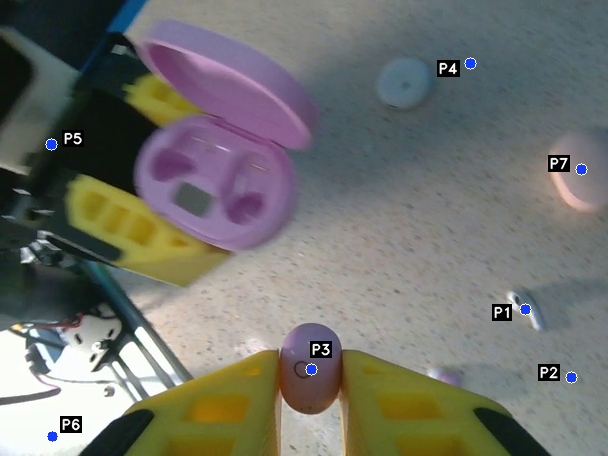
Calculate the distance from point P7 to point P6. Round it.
~0.58 meters
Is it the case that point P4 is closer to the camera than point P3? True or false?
false
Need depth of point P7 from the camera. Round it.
~0.26 meters
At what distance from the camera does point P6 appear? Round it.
~0.42 meters
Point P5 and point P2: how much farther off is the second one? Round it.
~0.10 meters
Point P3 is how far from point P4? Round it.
~0.35 meters
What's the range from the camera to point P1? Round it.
~0.27 meters
